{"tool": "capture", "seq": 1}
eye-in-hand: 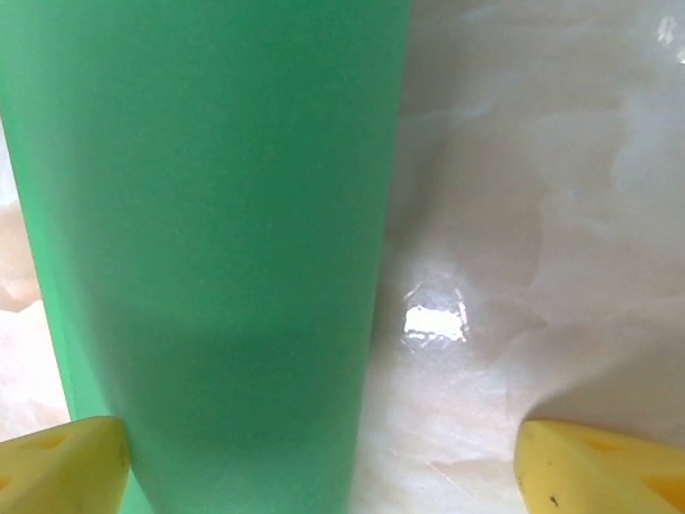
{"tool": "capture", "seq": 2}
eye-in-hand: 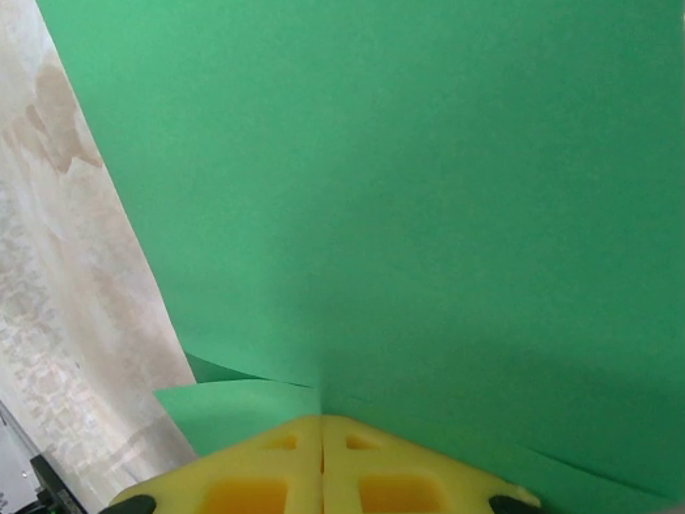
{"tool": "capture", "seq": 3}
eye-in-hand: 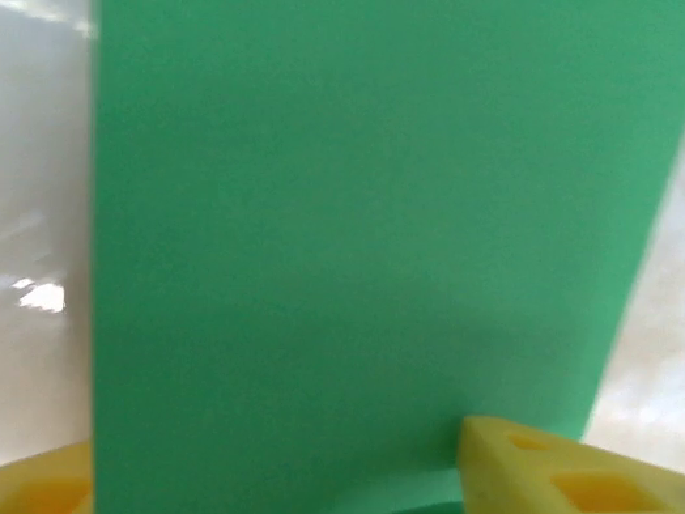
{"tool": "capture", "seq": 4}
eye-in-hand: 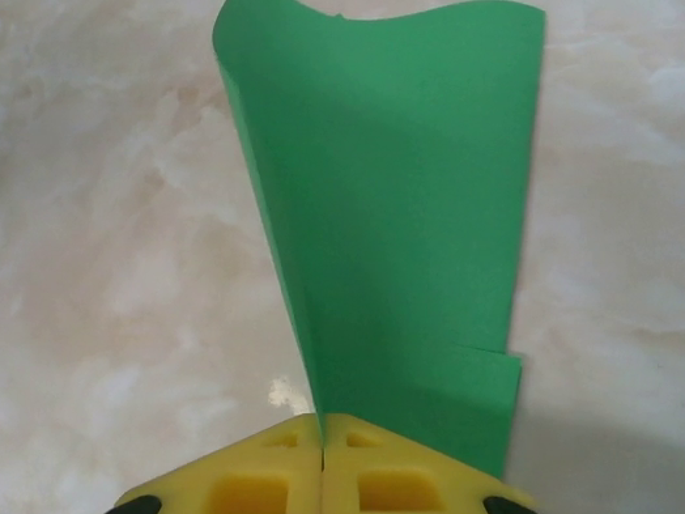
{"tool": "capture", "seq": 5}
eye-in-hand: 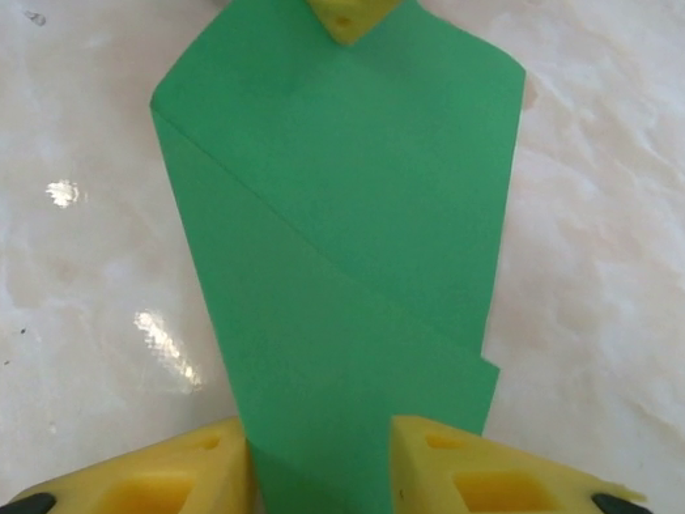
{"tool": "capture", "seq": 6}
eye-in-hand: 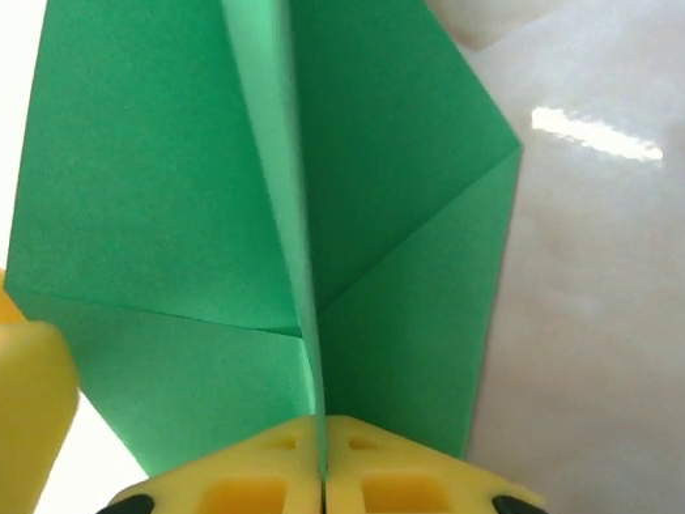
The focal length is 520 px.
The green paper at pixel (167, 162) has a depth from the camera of 8 centimeters.
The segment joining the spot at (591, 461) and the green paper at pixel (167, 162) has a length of 8 centimeters.
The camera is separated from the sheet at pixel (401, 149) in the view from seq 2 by 6 centimeters.
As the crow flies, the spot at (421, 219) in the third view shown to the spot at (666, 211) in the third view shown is 5 centimeters.
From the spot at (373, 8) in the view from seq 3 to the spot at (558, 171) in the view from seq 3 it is 4 centimeters.
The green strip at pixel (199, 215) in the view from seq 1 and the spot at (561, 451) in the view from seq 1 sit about 7 centimeters from each other.
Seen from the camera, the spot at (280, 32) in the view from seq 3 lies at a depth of 7 centimeters.
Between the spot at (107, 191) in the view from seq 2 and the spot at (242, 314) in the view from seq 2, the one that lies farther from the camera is the spot at (107, 191) in the view from seq 2.
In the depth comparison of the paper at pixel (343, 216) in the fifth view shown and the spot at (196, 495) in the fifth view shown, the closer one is the spot at (196, 495) in the fifth view shown.
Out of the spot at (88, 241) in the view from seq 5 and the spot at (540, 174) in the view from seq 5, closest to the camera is the spot at (88, 241) in the view from seq 5.
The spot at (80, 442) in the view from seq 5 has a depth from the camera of 10 centimeters.
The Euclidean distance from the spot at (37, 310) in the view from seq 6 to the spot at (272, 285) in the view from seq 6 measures 4 centimeters.
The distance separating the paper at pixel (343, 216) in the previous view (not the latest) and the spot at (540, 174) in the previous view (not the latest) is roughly 7 centimeters.
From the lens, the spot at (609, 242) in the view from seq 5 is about 15 centimeters away.
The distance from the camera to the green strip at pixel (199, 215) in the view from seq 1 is 7 centimeters.
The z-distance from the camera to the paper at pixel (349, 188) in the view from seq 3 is 8 centimeters.
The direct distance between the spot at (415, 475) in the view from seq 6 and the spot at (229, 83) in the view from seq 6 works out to 7 centimeters.
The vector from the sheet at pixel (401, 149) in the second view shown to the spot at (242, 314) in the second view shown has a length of 5 centimeters.
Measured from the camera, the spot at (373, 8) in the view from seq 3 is 7 centimeters away.
